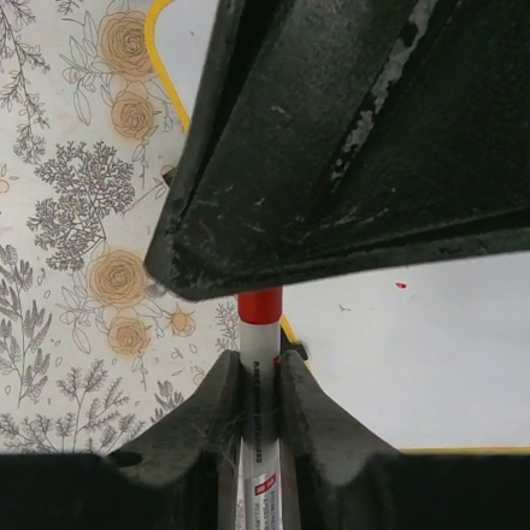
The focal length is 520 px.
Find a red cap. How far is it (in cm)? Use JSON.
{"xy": [259, 306], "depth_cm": 12.4}
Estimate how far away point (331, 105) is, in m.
0.074
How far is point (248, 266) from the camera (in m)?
0.093
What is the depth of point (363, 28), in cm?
6.8
